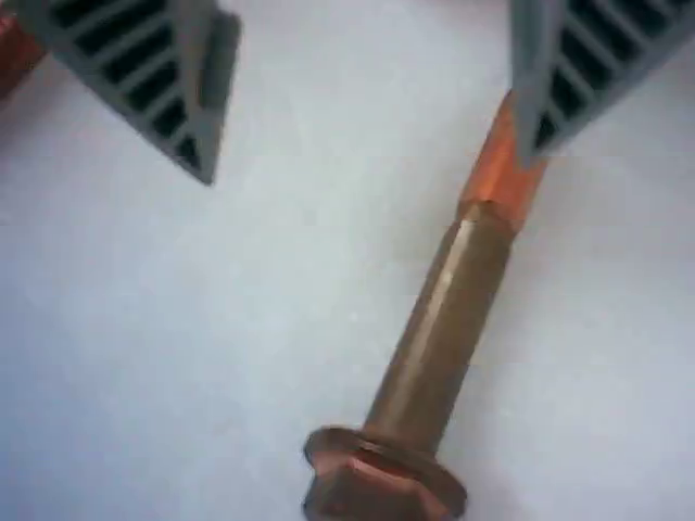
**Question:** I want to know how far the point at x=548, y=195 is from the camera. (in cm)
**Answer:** It's 15.8 centimeters away.

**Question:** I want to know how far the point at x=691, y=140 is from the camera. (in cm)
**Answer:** It's 14.9 centimeters away.

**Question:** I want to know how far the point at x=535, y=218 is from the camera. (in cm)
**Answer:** It's 16.1 centimeters away.

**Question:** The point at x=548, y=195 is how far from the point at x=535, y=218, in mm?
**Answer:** About 8 millimeters, straight-line.

